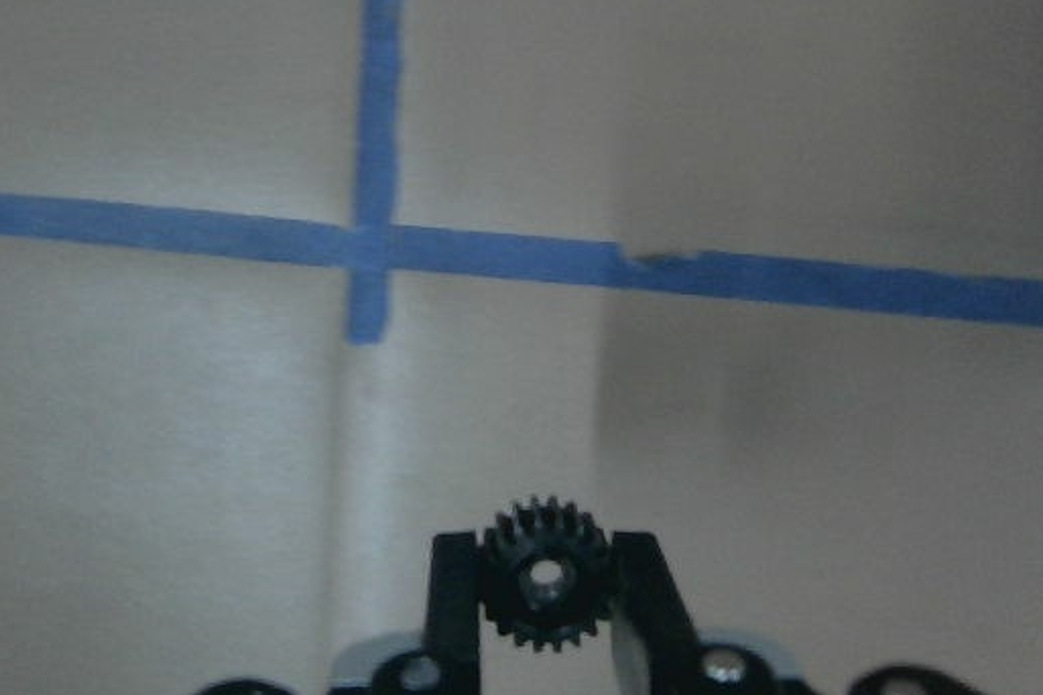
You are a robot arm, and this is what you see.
Q: Quick check: width of the small black bearing gear seen at <543, 557> in centimeters? Reply in plain English.
A: Edge to edge, the small black bearing gear seen at <543, 557> spans 2.1 centimeters.
